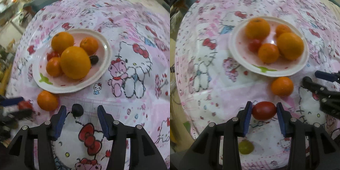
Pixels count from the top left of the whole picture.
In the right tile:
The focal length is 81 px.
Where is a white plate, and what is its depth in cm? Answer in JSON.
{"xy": [296, 70], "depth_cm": 15.4}
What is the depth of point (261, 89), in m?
0.160
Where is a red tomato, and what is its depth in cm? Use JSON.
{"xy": [264, 111], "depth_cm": 10.7}
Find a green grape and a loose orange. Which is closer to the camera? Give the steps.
Green grape: pixel (245, 147), depth ~ 10.9 cm
Loose orange: pixel (282, 86), depth ~ 13.7 cm
Depths: 10.9 < 13.7
Answer: green grape
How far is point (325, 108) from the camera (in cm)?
8.3
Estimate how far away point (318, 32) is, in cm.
20.2
